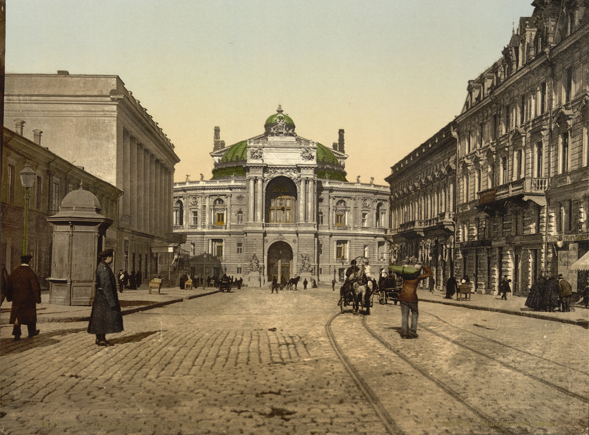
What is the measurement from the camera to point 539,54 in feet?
51.3

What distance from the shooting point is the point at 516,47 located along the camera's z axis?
15.1 m

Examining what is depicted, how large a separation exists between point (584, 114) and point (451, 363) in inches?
204

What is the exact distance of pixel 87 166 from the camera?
23297mm

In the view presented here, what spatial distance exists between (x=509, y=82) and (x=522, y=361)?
883 centimetres

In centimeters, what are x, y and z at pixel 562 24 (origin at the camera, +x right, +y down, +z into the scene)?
(642, -462, 1452)

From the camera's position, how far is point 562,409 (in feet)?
25.1

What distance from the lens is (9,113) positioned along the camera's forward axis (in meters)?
14.3

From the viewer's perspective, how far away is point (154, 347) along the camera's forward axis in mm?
12109

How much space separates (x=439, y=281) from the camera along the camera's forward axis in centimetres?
3772

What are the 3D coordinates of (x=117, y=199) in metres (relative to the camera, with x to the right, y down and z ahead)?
(-5.75, -0.58, 19.67)

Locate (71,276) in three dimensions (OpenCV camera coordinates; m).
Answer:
(-6.85, 1.80, 18.58)

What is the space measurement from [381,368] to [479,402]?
249 cm

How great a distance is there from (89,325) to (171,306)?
14.5 metres

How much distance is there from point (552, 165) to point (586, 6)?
12.3ft

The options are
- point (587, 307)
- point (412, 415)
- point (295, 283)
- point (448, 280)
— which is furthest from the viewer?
point (295, 283)

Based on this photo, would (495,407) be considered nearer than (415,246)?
Yes

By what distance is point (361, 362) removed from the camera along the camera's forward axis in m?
10.9

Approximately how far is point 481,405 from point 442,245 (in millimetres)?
20533

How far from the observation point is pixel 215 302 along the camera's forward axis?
32656 mm

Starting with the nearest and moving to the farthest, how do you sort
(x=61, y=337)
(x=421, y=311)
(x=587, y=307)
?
1. (x=61, y=337)
2. (x=587, y=307)
3. (x=421, y=311)

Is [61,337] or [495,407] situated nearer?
[495,407]
